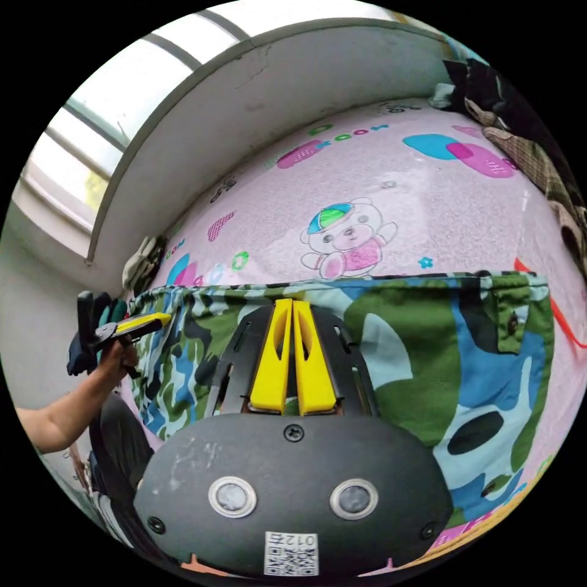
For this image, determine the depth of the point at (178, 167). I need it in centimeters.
56.1 cm
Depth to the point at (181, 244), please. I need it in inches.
22.8 in
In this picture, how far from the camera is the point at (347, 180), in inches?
10.5 in
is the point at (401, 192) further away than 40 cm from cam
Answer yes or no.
No
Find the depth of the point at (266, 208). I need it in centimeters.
35.4 cm
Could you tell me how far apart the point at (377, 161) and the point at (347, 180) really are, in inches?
3.3 in
